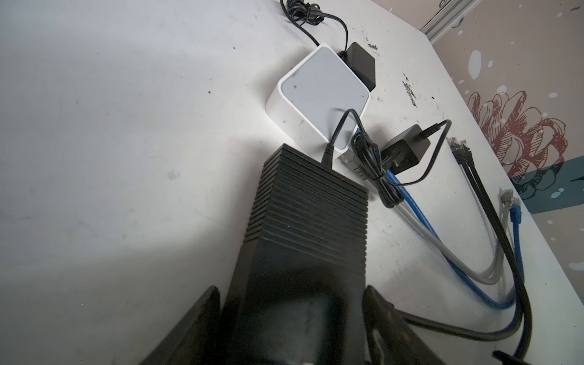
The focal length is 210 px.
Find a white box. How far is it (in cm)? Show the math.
Position in the image: (321, 89)
Edges: (289, 71), (338, 121)
Size in the image = √((338 - 289)² + (121 - 71)²) = 70 px
Actual size ≈ 5.0 cm
Depth = focal length · actual size / size in the image = 210 · 5.0 / 70 = 15.0 cm
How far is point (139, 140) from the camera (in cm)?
10.3
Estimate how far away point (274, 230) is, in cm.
9.2
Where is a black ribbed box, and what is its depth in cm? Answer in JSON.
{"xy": [293, 314], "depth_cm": 8.2}
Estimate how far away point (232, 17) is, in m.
0.174
